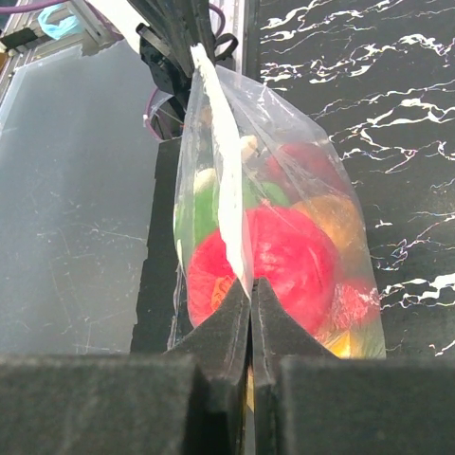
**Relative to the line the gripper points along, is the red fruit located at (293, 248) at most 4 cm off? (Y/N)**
Y

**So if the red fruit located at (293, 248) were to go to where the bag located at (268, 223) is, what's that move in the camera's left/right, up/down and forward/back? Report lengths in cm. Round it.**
Left 1 cm, up 1 cm, forward 0 cm

